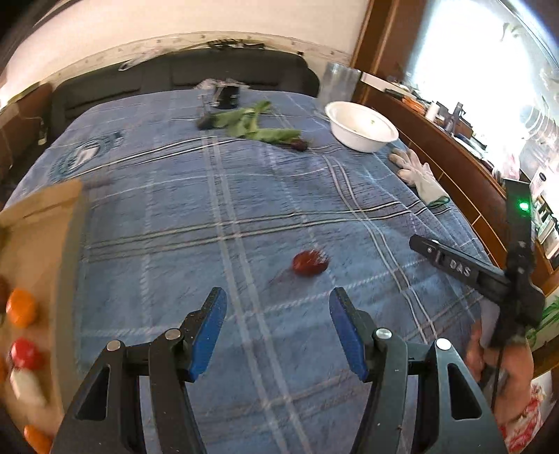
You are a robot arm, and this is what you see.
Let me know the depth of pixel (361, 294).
17.7cm
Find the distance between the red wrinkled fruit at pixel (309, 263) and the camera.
17.4cm
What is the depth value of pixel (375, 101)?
84.7cm
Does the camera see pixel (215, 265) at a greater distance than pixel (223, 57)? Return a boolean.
false
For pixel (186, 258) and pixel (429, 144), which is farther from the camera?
pixel (429, 144)
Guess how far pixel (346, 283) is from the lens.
18.3cm
